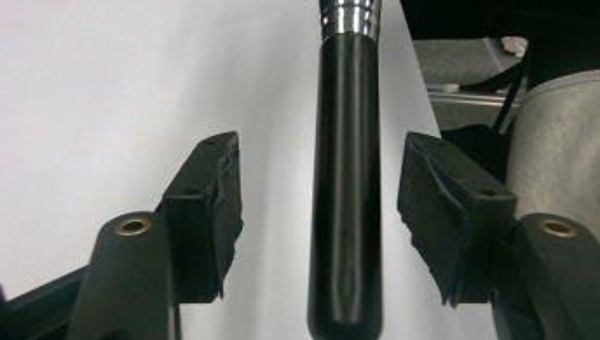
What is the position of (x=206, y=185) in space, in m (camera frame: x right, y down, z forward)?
(-0.020, 0.003, 0.082)

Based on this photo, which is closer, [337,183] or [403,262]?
[337,183]

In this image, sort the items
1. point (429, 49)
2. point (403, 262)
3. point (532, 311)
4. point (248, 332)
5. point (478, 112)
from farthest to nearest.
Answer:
point (429, 49) → point (478, 112) → point (403, 262) → point (248, 332) → point (532, 311)

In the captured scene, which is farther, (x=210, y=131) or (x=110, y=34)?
(x=110, y=34)

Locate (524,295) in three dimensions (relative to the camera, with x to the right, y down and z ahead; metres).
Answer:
(0.039, 0.022, 0.066)

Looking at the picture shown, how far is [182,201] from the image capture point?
78mm

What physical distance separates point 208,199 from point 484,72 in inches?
59.86

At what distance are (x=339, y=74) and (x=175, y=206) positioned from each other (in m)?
0.056

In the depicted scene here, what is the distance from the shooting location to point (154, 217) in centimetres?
7.9

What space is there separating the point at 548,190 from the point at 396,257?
11.9cm

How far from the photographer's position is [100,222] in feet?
0.670

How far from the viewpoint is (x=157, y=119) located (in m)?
0.264

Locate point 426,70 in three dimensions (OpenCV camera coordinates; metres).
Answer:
(0.461, -0.363, 1.393)

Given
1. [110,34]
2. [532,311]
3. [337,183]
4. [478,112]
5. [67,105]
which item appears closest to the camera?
[532,311]

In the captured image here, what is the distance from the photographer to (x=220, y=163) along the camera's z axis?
0.095 meters

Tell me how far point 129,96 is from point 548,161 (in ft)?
0.968

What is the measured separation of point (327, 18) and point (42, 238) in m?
0.185

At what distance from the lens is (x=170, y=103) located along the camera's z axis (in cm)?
27.6

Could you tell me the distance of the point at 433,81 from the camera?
4.431 ft

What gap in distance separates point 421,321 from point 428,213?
0.337 feet

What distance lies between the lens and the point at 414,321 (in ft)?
0.570

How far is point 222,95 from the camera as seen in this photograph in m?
0.285
